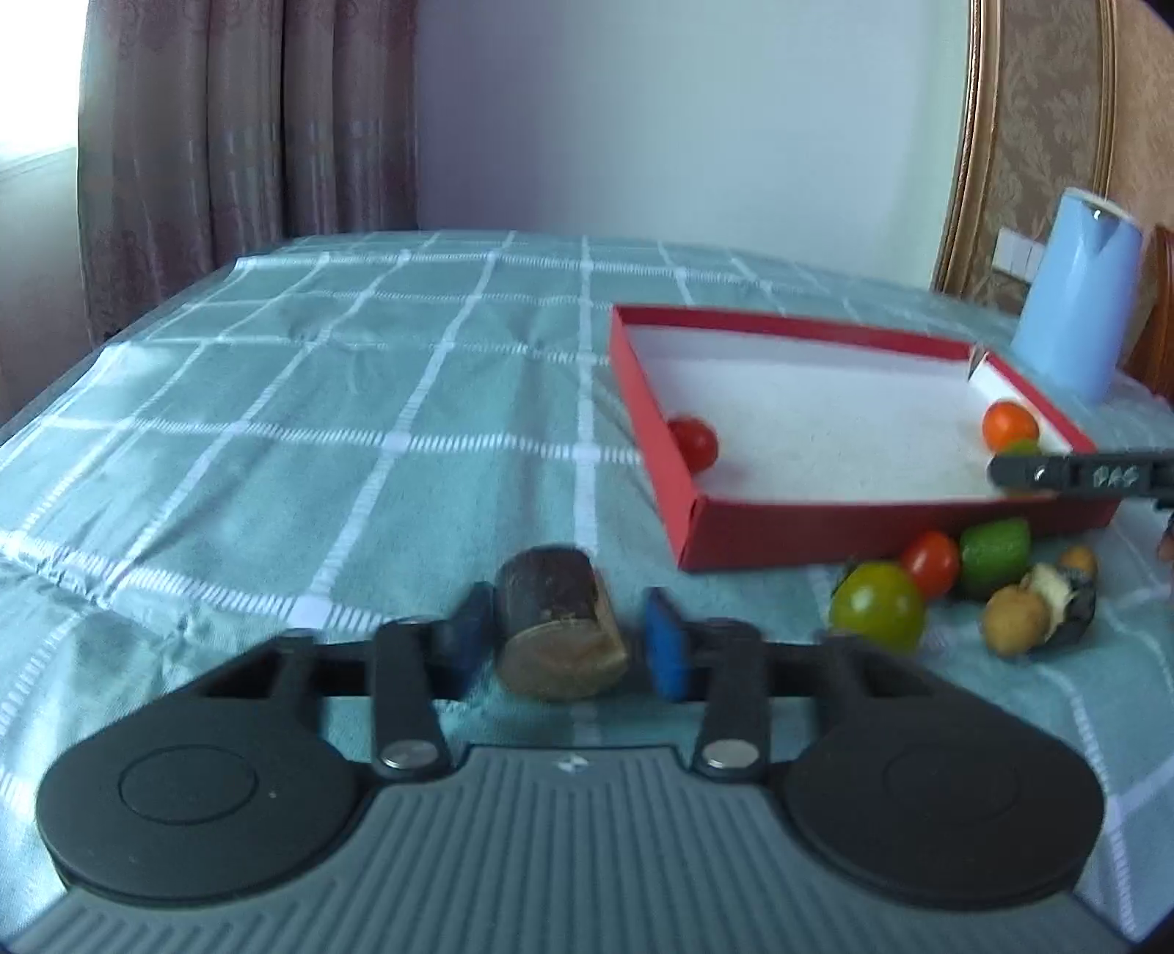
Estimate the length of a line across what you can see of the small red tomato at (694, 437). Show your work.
Physical size ≈ 2.4 cm
Edges: (685, 416), (709, 468)
Size in the image = √((709 - 685)² + (468 - 416)²) = 57 px
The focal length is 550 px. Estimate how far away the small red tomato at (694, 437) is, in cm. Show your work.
Depth = focal length × physical size / size in the image = 550 × 2.4 / 57 = 23.2 cm
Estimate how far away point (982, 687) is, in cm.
14.4
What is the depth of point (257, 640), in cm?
14.7
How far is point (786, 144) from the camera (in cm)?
94.7
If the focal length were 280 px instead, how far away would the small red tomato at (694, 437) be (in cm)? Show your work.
Depth = focal length × physical size / size in the image = 280 × 2.4 / 57 = 11.8 cm
